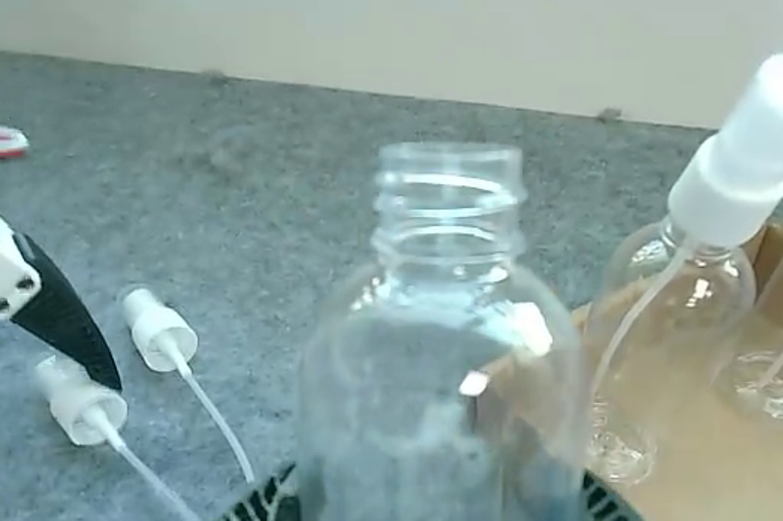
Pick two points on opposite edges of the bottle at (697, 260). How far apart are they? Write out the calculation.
Real span ≈ 3.5 cm
Edges: (642, 230), (755, 291)
Span in the image = sqrt((755 - 642)^2 + (291 - 230)^2) = 128 px
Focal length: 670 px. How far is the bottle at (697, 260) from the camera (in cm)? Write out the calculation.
Depth = focal length * real span / span in the image = 670 * 3.5 / 128 = 18.3 cm
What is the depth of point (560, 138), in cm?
40.9
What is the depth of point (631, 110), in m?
0.419
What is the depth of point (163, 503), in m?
0.246
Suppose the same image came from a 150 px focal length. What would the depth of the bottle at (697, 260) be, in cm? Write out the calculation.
Depth = focal length * real span / span in the image = 150 * 3.5 / 128 = 4.1 cm
